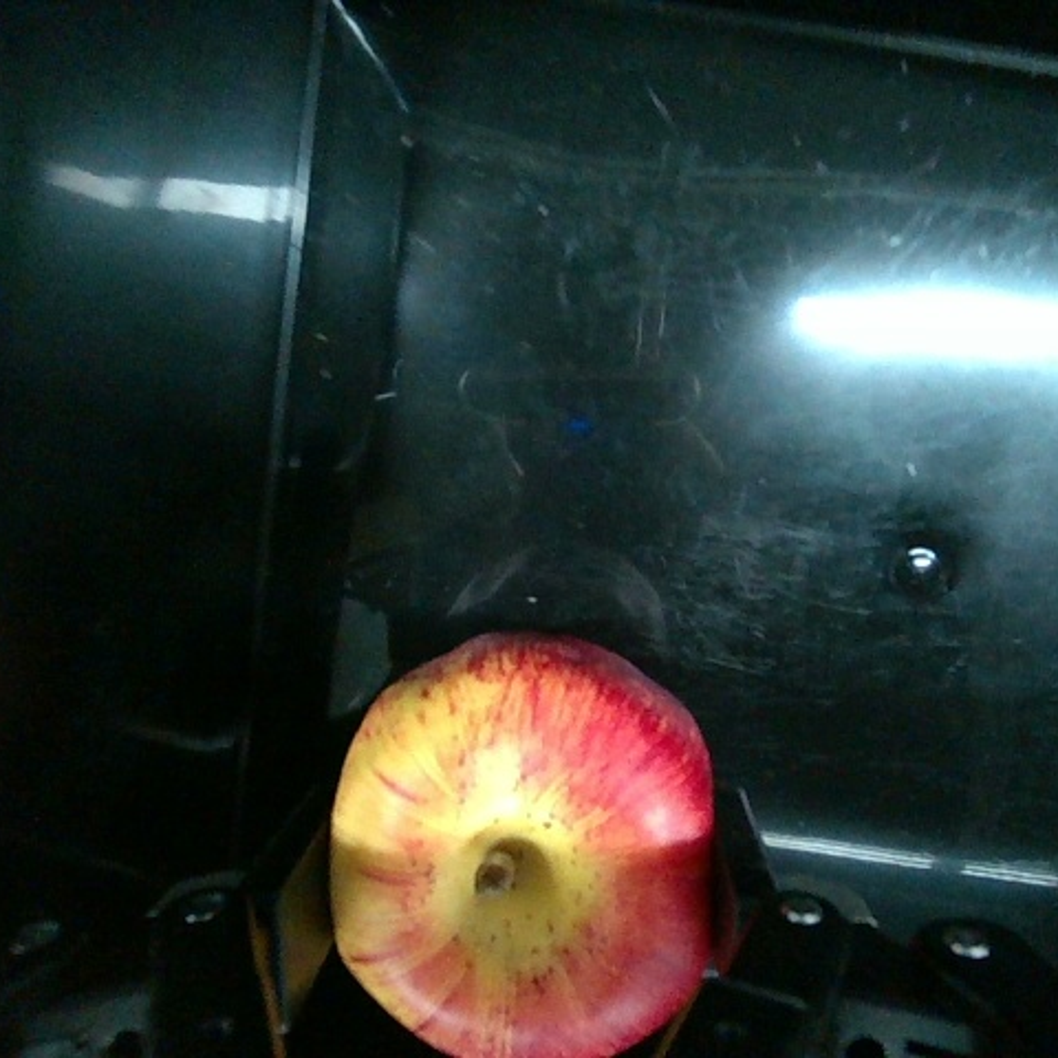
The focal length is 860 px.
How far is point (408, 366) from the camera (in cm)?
19.0
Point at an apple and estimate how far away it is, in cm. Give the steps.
Pixel: (525, 810)
Edges: (331, 845), (710, 845)
Size in the image = 710 − 331 = 379 px
Actual size ≈ 6.1 cm
Distance = focal length × actual size ÷ size in the image = 860 × 6.1 ÷ 379 = 13.8 cm
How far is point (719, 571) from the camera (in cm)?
19.6
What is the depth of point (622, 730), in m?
0.138
